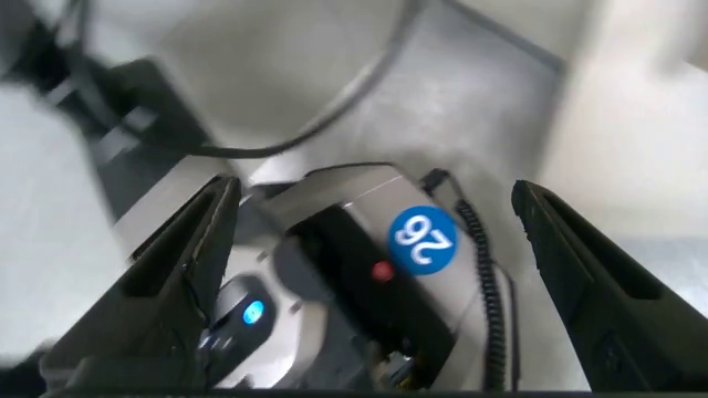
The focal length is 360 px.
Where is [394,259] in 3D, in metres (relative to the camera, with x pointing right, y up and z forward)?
(0.071, -0.103, 0.613)

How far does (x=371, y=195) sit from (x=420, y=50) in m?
0.419

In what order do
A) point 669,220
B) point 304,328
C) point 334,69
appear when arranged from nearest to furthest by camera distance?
point 304,328 < point 669,220 < point 334,69

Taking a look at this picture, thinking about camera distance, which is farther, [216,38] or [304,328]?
[216,38]

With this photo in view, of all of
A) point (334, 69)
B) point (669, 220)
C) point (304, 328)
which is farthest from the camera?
point (334, 69)

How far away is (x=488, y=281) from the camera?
22.56 inches

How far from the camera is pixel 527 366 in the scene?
0.598 m

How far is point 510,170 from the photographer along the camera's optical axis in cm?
72.3

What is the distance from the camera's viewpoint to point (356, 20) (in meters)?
0.764

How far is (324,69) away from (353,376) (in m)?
0.655

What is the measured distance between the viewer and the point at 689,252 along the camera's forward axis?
0.568m

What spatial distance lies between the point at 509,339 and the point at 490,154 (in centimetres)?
37.0

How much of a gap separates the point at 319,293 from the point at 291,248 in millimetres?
65

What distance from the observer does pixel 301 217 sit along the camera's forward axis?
674 millimetres

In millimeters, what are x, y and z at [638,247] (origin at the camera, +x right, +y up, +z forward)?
(480, -81, 597)

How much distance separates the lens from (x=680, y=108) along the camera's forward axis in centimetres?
56.5

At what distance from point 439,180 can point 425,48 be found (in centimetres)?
36.9

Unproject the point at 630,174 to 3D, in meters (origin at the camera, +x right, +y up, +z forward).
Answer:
(0.482, 0.043, 0.618)

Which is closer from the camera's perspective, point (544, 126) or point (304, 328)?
point (304, 328)

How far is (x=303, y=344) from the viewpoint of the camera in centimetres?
39.9

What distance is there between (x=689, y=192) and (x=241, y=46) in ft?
2.644

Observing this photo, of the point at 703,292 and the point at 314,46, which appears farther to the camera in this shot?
the point at 314,46

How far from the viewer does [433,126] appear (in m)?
0.804
